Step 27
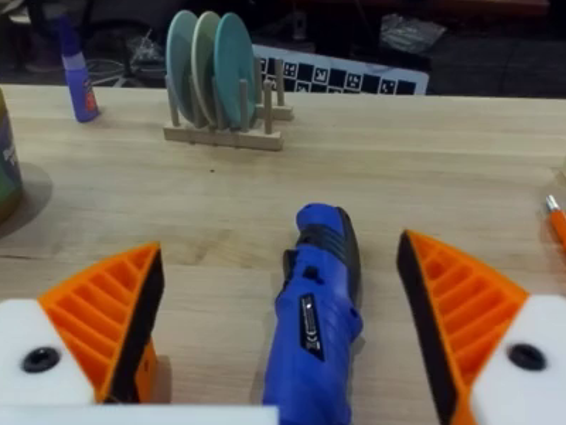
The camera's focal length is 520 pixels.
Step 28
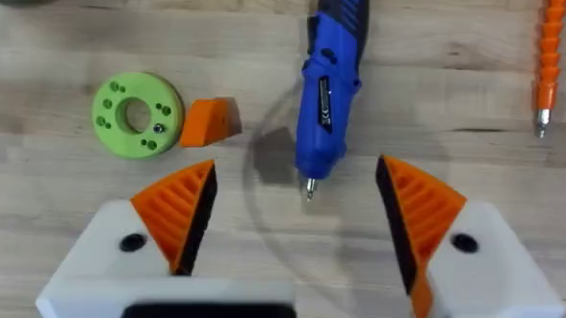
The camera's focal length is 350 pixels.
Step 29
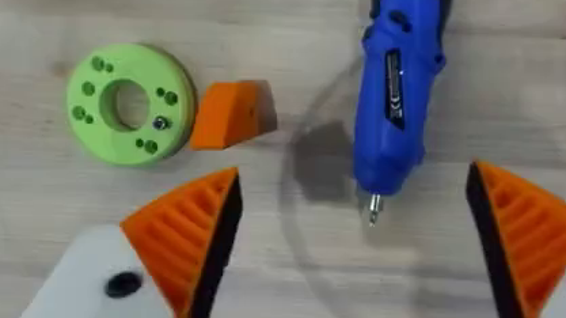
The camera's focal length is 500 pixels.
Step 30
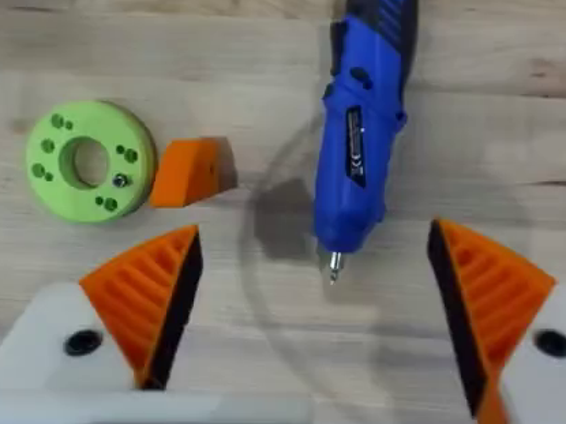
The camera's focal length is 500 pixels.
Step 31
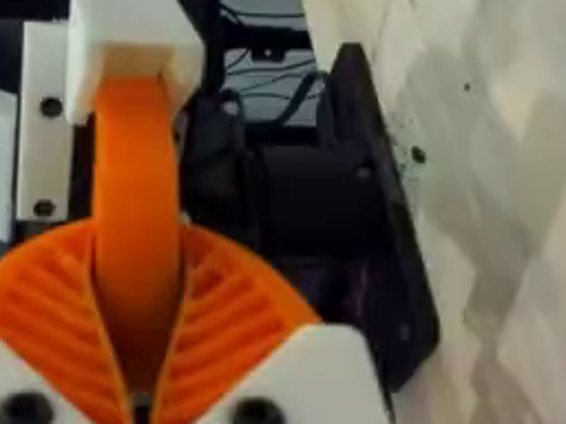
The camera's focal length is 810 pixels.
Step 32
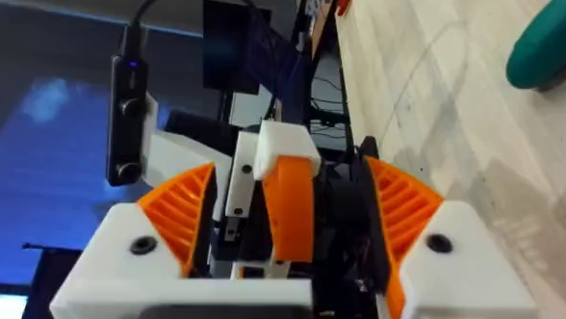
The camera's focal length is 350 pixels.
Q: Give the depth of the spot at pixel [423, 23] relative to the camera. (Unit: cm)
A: 39.5
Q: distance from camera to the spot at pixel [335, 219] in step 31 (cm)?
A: 43.4
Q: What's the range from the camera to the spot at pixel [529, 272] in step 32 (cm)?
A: 22.6
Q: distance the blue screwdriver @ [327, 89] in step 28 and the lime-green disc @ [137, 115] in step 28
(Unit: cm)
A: 20.2
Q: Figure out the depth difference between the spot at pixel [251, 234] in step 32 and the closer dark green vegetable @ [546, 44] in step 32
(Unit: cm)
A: 9.6
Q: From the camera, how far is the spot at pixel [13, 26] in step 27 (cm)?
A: 288.9
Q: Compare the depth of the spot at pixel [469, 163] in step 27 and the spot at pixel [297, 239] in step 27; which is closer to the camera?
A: spot at pixel [297, 239] in step 27
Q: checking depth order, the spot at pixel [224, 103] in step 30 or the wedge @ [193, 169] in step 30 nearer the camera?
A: wedge @ [193, 169] in step 30
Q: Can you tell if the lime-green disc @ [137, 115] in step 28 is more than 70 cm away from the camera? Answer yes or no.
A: No
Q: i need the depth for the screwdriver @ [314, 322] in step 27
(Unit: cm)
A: 30.9
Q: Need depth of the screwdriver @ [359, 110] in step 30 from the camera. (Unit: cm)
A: 31.3
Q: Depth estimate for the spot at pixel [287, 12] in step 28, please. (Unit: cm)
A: 34.7
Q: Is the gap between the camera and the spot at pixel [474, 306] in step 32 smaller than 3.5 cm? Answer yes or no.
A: No
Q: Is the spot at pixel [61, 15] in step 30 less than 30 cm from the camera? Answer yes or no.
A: No
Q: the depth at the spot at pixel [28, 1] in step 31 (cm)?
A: 201.4
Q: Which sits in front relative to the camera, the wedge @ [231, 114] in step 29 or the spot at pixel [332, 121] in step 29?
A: wedge @ [231, 114] in step 29
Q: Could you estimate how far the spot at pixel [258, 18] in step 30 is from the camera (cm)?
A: 35.4
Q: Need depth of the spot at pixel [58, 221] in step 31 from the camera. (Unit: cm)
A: 29.0
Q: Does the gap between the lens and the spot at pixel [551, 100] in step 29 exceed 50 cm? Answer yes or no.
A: No
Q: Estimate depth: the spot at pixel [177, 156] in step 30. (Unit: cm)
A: 31.1
